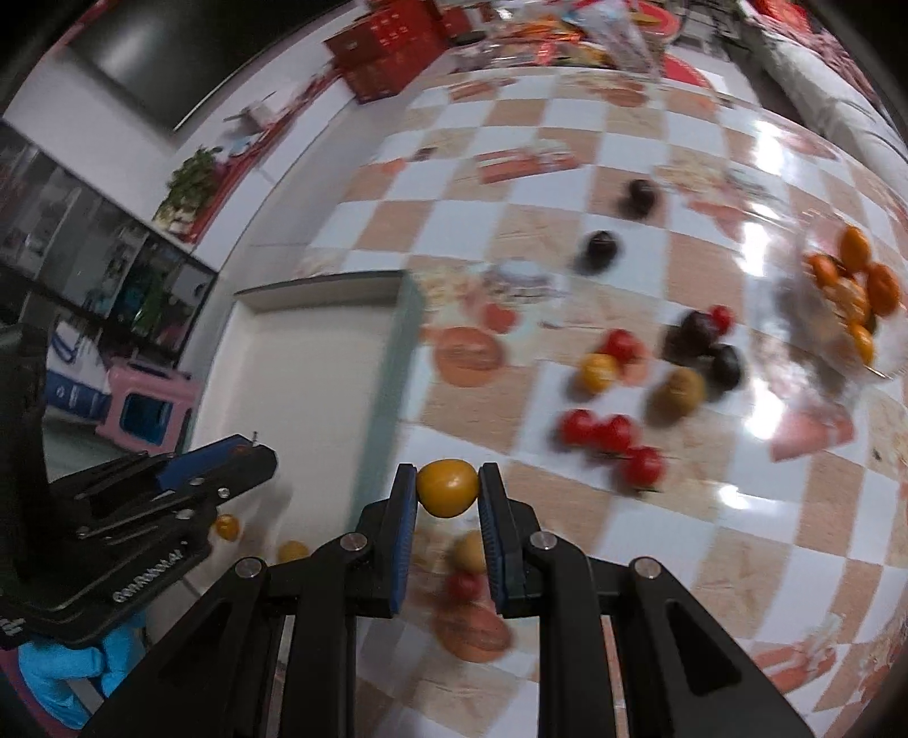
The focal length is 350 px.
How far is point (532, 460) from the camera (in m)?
0.19
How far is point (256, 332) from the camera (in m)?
0.31
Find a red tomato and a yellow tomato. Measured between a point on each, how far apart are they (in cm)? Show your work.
Red tomato: pixel (578, 424), depth ≈ 17.3 cm
Yellow tomato: pixel (446, 482), depth ≈ 10.6 cm
Difference across the image ≈ 7.0 cm
Depth difference = 17.3 - 10.6 = 6.7 cm
Total distance = sqrt(difference across the image^2 + depth difference^2) = sqrt(7.0^2 + 6.7^2) = 9.7 cm
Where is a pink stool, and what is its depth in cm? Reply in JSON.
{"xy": [156, 413], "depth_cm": 108.9}
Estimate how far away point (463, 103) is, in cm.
32.4
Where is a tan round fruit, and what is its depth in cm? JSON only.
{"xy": [468, 557], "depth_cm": 16.7}
